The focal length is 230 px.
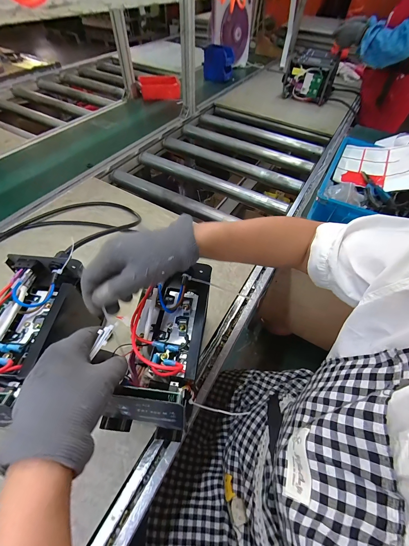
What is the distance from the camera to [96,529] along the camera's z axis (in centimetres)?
30.1

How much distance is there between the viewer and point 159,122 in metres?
1.17

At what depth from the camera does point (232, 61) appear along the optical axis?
4.331 ft

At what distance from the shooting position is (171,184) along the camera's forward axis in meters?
1.45

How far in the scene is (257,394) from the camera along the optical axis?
523mm

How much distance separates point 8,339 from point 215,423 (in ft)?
1.51

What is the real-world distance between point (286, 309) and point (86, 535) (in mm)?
800

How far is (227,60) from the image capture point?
4.146 feet

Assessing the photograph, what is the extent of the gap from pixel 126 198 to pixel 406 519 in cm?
77.3

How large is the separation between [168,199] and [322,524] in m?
0.74

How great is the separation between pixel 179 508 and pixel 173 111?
1467 mm

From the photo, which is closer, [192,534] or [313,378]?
[313,378]

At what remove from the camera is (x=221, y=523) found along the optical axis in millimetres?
426

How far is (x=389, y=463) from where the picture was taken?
0.622 feet

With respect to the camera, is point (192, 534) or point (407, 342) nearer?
point (407, 342)

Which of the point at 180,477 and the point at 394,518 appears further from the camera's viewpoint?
the point at 180,477

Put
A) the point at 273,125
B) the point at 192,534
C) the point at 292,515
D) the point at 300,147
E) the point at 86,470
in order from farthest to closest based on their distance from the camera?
the point at 273,125, the point at 300,147, the point at 192,534, the point at 86,470, the point at 292,515

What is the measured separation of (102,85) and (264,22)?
1374 mm

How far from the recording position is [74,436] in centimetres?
16.6

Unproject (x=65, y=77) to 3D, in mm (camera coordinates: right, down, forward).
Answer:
(-804, -1129, 1331)

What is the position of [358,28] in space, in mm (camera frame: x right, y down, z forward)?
(761, -1211, 1143)

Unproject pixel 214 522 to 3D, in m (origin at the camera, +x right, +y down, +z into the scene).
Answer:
(0.018, 0.464, 0.429)

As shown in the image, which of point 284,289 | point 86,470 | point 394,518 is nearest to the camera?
point 394,518
